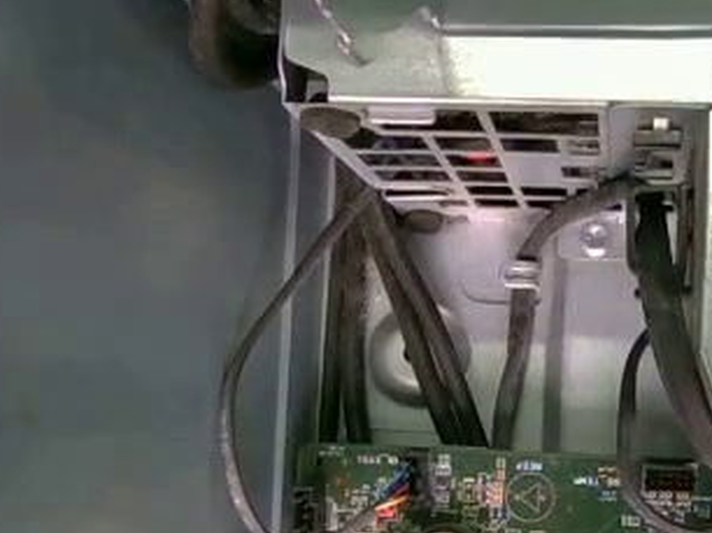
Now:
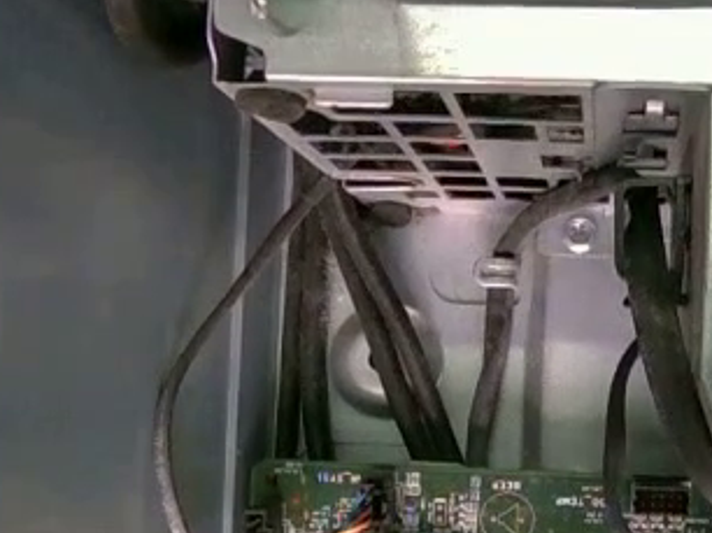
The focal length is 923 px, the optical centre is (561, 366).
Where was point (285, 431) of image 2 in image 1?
[326, 419]
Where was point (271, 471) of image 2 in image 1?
[315, 453]
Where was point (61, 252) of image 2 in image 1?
[150, 249]
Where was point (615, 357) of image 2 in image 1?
[627, 347]
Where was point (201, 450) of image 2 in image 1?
[256, 431]
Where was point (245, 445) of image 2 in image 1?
[293, 429]
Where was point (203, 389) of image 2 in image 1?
[258, 376]
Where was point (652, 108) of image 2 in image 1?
[658, 124]
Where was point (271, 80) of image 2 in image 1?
[332, 101]
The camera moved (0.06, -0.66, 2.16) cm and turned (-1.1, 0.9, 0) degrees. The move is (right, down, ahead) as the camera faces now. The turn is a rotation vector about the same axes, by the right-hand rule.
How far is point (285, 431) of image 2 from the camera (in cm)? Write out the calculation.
Match in image 1: (326, 419)
Lens distortion: small
With the camera's turn undone = (326, 419) rotated by (1.1, -0.9, 0) degrees = (311, 401)
Disparity in y = 401 - 431 = -30 px
Pixels from centre = 401 - 366 = 35 px
Depth = (focal length * move down - pixels from centre * move ahead) / disparity = (923 * (-0.66) - 35 * 2.16) / (-30) = (-609.18 - 75.6) / (-30) = -684.78 / (-30) = 22.8 cm
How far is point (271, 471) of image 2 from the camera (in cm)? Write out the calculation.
Match in image 1: (315, 453)
Lens distortion: small
With the camera's turn undone = (315, 453) rotated by (1.1, -0.9, 0) degrees = (300, 435)
Disparity in y = 435 - 471 = -36 px
Pixels from centre = 435 - 366 = 69 px
Depth = (focal length * move down - pixels from centre * move ahead) / disparity = (923 * (-0.66) - 69 * 2.16) / (-36) = (-609.18 - 149.04) / (-36) = -758.22 / (-36) = 21.1 cm
